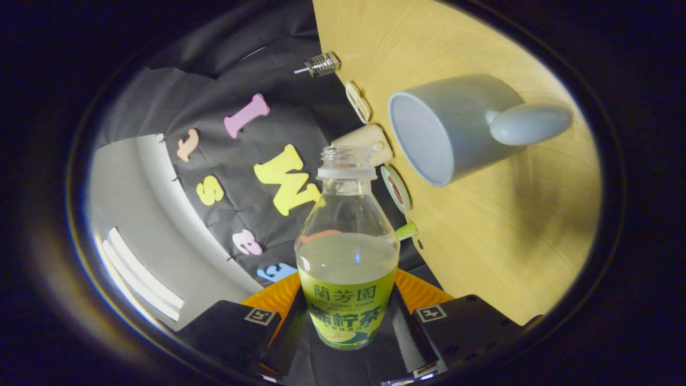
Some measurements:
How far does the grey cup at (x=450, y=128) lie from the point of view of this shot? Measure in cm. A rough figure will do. 6 centimetres
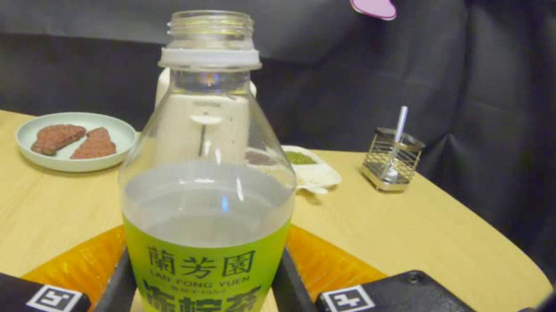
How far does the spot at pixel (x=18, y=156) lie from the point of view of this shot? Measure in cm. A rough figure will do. 31 centimetres
